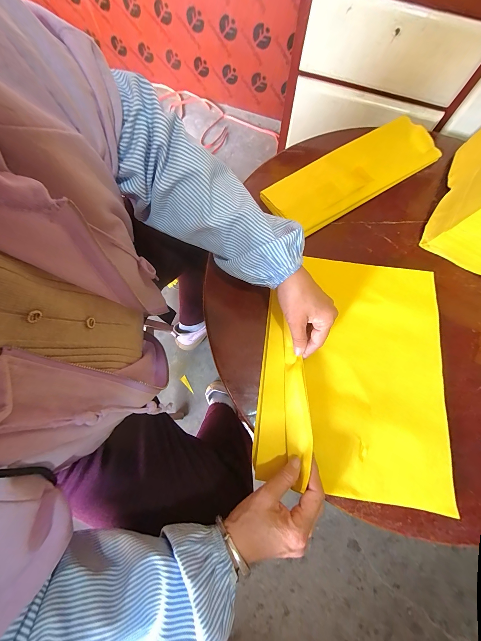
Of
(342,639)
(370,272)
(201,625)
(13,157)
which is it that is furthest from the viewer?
(342,639)

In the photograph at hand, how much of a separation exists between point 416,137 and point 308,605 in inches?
47.93

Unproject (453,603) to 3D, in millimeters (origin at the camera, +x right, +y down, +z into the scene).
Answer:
(606, 806, 707)

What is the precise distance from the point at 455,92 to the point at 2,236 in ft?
2.68

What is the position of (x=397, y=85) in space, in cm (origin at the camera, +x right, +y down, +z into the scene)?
(34.3, -51.4, 54.1)

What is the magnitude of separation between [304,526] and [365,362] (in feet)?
0.76

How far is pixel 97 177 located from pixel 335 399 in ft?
1.29

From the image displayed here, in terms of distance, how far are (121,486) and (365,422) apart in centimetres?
34.7

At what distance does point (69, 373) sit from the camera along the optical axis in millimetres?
212

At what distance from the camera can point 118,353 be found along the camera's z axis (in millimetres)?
259

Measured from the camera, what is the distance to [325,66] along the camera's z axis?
0.55 meters

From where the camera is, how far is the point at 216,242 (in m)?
0.31

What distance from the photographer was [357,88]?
22.43 inches

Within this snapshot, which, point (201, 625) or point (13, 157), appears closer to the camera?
point (13, 157)

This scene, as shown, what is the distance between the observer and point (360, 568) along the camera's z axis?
72.9 cm

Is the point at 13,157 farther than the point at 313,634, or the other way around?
the point at 313,634

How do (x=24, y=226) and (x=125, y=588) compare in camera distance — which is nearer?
(x=24, y=226)

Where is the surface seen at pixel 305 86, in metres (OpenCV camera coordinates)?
(0.154, -0.553, 0.585)

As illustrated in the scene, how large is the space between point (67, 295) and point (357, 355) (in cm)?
38.4

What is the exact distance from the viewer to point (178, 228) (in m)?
0.32

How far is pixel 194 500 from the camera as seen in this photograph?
1.104ft

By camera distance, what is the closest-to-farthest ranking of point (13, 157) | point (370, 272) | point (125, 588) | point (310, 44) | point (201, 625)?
point (13, 157), point (201, 625), point (125, 588), point (370, 272), point (310, 44)

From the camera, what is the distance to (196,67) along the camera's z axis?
1.12m
